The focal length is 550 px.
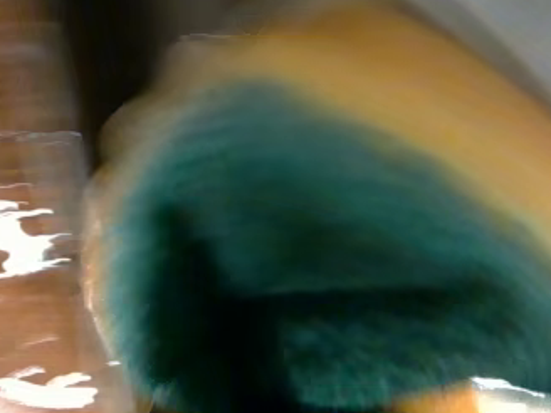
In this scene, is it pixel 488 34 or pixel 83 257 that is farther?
pixel 83 257

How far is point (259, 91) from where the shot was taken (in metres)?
0.086

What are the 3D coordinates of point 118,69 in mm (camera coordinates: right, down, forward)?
(-25, -22, 84)

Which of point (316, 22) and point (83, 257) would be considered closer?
point (316, 22)

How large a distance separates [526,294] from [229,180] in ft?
0.200

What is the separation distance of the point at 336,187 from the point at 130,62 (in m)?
0.040

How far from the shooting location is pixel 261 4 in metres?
0.080

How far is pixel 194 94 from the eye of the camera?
86 mm

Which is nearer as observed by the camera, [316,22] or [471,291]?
[316,22]

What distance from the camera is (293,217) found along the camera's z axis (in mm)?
97

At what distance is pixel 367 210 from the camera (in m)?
0.097

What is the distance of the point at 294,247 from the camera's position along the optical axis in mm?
99

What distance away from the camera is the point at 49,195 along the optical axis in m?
0.099

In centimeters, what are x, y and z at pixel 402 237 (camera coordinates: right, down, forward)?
(2.2, 0.5, 10.0)

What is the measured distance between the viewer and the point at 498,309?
0.109m

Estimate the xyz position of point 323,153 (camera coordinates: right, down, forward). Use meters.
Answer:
(0.008, -0.009, 0.092)

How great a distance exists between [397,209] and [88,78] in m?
0.057

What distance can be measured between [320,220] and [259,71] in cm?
2.9

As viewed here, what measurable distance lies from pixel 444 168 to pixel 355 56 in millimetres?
25

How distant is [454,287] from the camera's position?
10.6 cm
